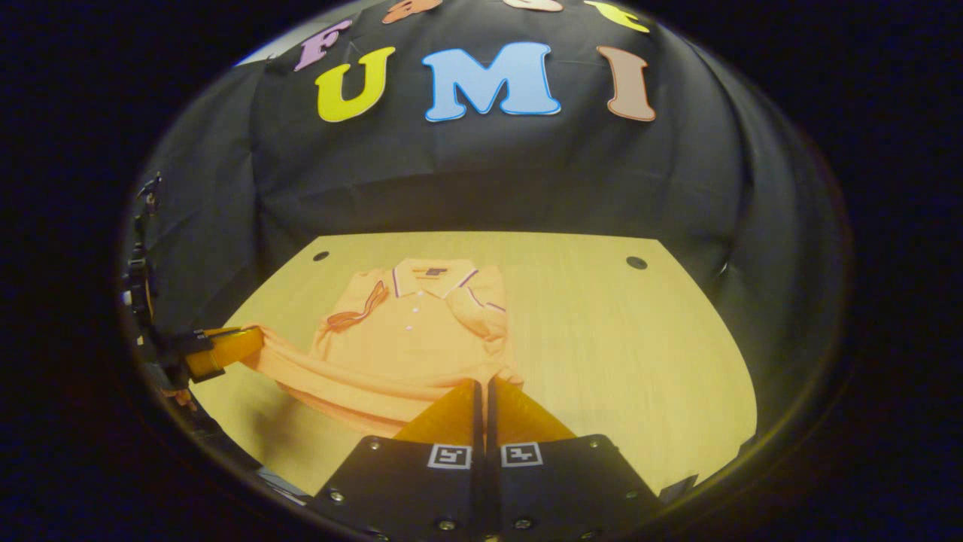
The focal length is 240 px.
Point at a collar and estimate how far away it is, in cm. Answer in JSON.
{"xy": [432, 275], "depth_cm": 46.5}
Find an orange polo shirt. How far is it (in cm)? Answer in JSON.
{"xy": [412, 332], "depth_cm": 34.6}
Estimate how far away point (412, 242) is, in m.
0.616
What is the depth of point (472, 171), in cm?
55.5
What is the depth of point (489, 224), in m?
0.643
